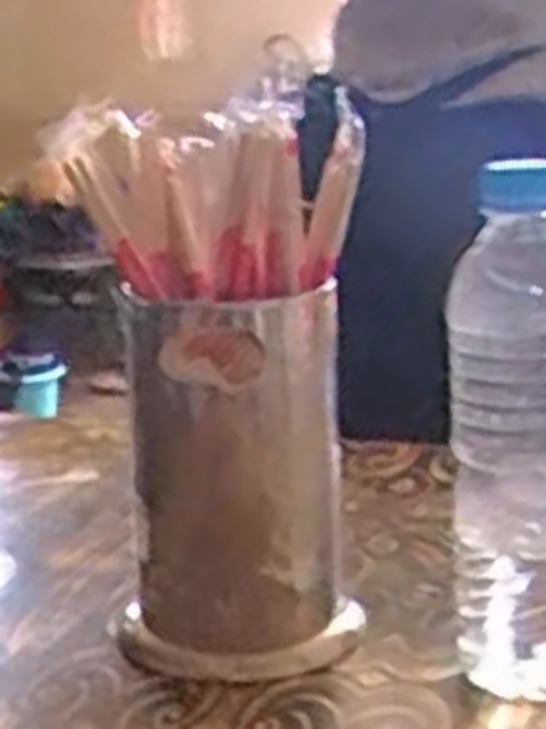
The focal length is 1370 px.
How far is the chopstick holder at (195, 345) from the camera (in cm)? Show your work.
Opposite edges: (267, 80), (267, 680)
Physical size ≈ 28.3 cm
Apparent size = 680 - 80 = 600 px
Distance from the camera = focal length * physical size / apparent size = 1370 * 28.3 / 600 = 64.6 cm
